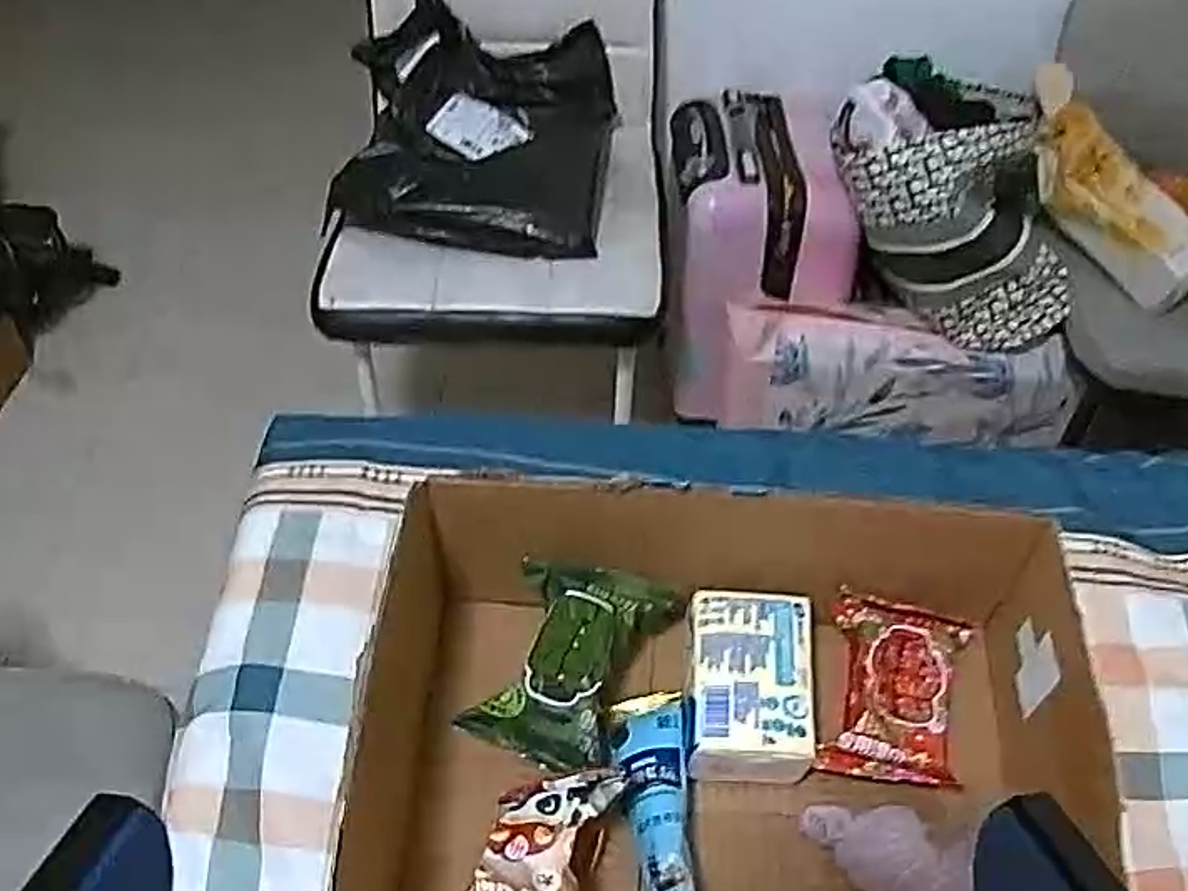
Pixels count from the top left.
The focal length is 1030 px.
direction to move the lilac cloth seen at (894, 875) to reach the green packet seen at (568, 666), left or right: left
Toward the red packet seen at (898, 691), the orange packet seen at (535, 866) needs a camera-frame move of 18 centimeters to the right, 6 centimeters up and 8 centimeters forward.
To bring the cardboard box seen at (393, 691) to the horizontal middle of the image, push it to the right.
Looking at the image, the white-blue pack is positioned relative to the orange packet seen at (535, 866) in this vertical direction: up.
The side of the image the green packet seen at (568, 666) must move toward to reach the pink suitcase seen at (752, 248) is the right.
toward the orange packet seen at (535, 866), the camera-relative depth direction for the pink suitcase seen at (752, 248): closer
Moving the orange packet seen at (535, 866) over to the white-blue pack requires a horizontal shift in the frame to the right.
